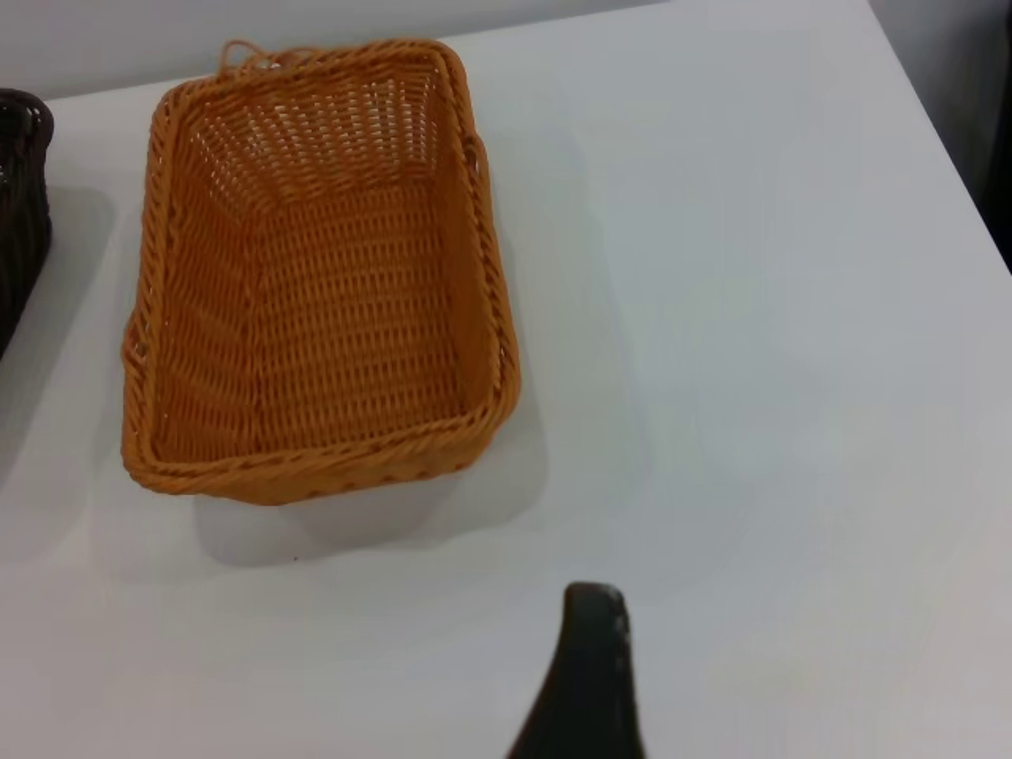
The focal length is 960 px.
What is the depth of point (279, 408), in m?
0.56
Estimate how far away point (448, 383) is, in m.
0.56
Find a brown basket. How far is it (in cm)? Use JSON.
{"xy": [315, 302], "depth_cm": 60.0}
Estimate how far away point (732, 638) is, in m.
0.47
